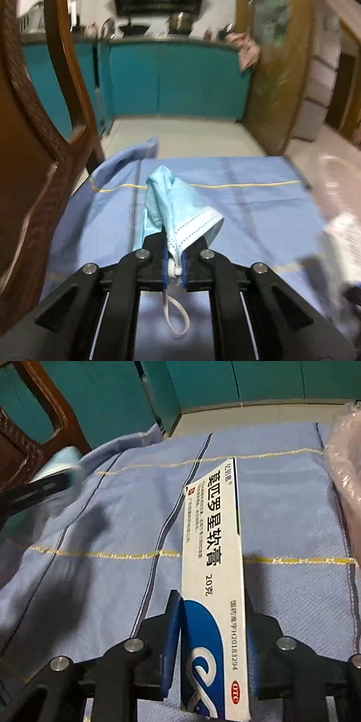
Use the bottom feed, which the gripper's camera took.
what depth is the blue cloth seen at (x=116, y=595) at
About 22.2 cm
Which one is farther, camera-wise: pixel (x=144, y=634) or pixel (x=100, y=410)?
Pixel (x=100, y=410)
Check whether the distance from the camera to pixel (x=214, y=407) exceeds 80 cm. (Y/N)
Y
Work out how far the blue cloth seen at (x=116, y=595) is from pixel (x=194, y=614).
About 12.8 cm
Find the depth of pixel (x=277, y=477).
About 24.8 cm
